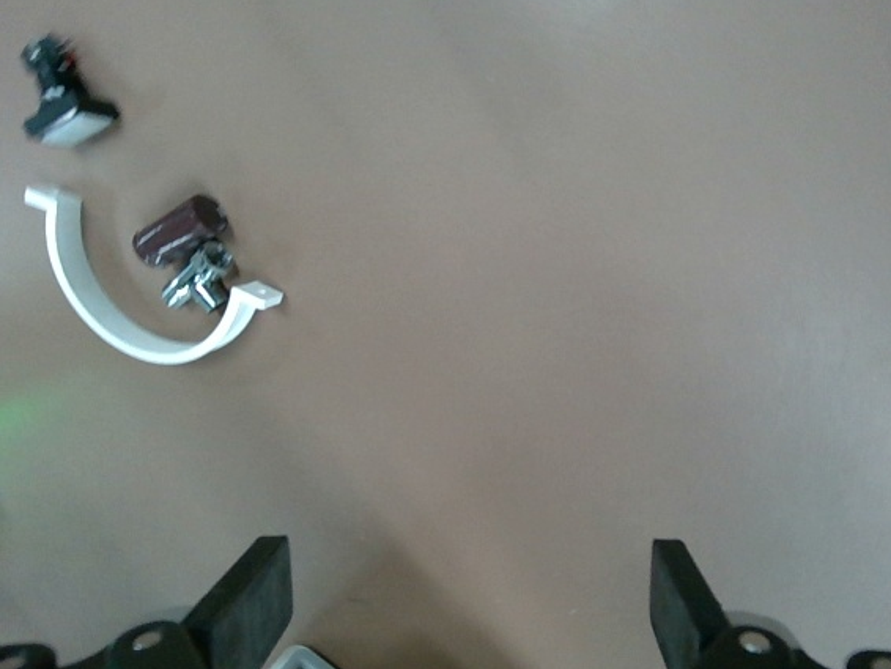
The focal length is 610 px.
offset from gripper axis to the white curved clip ... left 31.2 cm, up 7.2 cm
the white curved clip forward distance from tips along the gripper's pointing direction ... 30.3 cm
